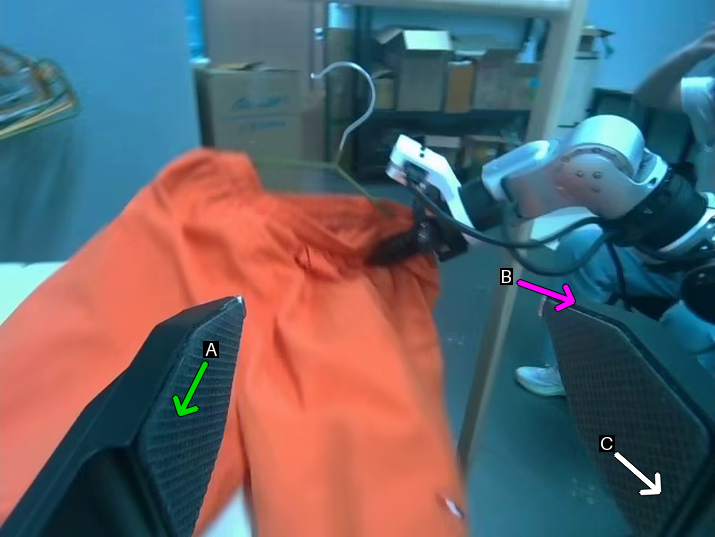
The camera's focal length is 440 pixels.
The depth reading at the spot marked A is 0.069 m.
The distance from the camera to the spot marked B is 0.097 m.
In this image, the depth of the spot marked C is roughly 0.066 m.
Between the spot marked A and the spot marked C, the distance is 0.074 m.
